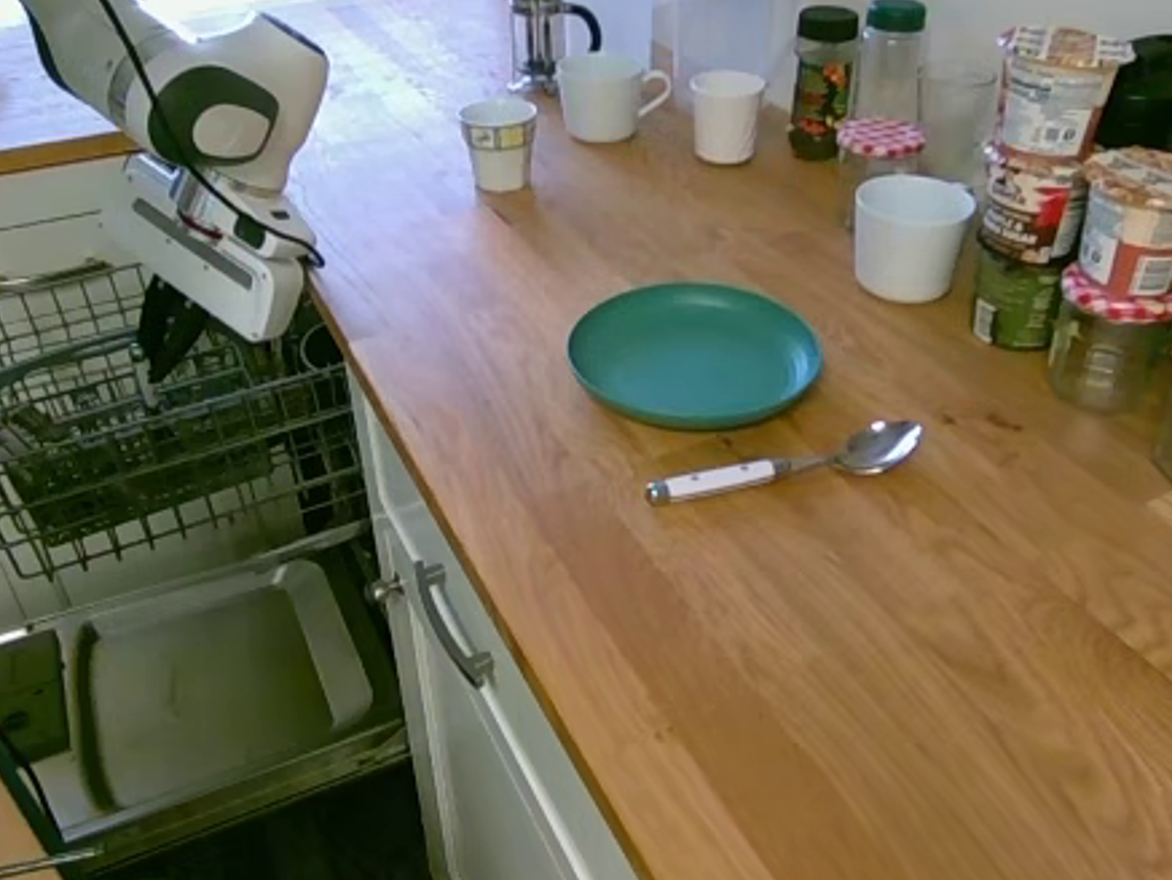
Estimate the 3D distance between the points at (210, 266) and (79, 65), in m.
0.193
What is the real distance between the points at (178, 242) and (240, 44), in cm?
20.1
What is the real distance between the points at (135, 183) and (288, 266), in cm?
16.2
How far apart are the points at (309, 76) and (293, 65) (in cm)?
1.8
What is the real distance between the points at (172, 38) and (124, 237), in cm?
22.9
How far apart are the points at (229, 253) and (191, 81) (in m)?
0.175
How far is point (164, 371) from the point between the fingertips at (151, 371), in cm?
1.7
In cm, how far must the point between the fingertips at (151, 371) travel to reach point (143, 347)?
2.7
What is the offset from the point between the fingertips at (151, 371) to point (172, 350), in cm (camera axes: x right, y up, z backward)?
3.0, 2.0, 2.4
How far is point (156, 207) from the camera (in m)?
0.928
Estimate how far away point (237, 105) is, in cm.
80.0
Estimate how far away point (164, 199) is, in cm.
92.0
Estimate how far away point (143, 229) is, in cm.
93.3
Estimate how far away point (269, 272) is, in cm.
88.7
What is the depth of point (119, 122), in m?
0.791
